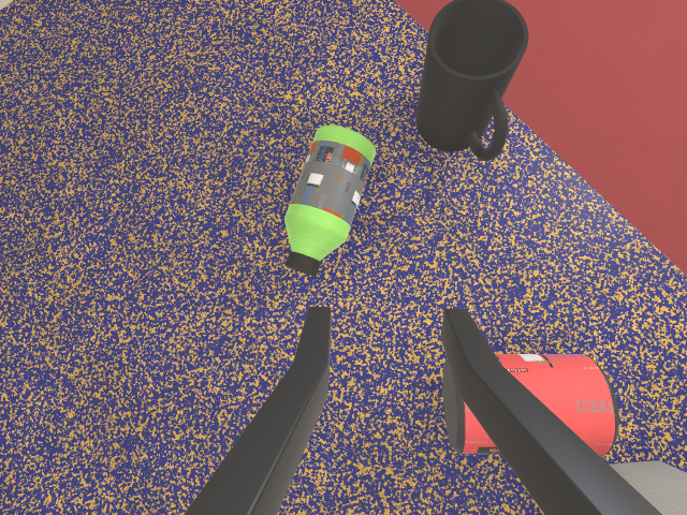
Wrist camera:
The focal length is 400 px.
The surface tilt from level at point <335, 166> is 10 degrees.
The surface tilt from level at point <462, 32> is 90 degrees.
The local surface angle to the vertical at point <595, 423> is 78 degrees.
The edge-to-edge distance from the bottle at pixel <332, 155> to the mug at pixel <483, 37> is 5.3 centimeters.
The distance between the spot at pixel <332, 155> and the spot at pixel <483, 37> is 15.9 centimeters.
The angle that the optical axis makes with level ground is 78 degrees.
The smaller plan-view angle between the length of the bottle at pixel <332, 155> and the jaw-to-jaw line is 72 degrees.
